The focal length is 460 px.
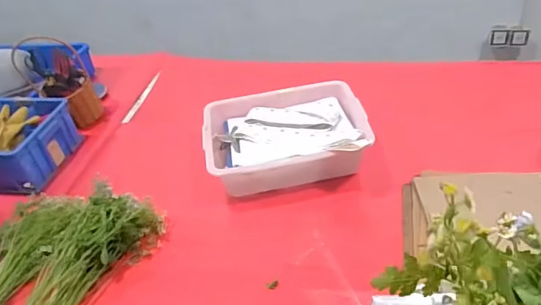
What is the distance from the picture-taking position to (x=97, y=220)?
0.99 m

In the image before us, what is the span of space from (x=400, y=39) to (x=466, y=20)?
0.39m

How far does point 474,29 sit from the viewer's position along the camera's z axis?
2295 millimetres

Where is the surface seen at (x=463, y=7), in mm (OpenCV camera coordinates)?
(977, -731, 2260)

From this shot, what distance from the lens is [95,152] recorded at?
135.7 centimetres

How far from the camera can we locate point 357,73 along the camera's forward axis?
5.398 feet

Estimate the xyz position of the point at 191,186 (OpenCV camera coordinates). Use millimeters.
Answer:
(-202, 87, 1185)

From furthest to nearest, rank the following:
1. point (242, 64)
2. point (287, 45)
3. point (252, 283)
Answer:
1. point (287, 45)
2. point (242, 64)
3. point (252, 283)

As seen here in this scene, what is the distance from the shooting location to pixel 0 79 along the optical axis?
1666 mm

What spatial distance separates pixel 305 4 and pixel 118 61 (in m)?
1.43

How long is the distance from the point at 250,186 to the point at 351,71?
0.81m

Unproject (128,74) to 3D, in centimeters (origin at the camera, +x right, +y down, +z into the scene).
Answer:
(-53.3, -29.4, 173.1)

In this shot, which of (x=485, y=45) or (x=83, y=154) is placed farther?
(x=485, y=45)

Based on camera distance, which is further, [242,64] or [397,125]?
[242,64]

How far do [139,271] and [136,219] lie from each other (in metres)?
0.11

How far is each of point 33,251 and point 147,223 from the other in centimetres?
24.5

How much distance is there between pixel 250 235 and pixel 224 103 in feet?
1.23

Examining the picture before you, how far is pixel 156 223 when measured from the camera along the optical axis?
1.05 m

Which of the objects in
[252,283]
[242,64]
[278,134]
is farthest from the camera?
[242,64]

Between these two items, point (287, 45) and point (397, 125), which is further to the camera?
point (287, 45)

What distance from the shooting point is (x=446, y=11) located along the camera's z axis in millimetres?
2317

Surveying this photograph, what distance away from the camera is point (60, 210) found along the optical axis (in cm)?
107.2

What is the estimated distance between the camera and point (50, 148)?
4.084 feet
